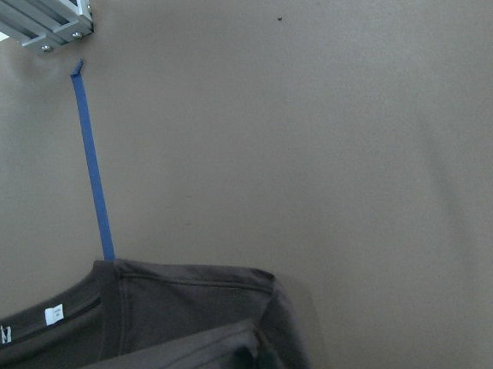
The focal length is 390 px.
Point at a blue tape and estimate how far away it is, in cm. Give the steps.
Pixel: (76, 74)
Edge pixels: (76, 65), (108, 259)
Size in pixels = √((108 − 76)² + (259 − 65)²) = 197 px
Actual size ≈ 17.5 cm
Depth = focal length × actual size ÷ size in pixels = 390 × 17.5 ÷ 197 = 34.6 cm
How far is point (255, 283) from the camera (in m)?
0.29
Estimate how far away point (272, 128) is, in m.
0.30
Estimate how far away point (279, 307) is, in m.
0.28
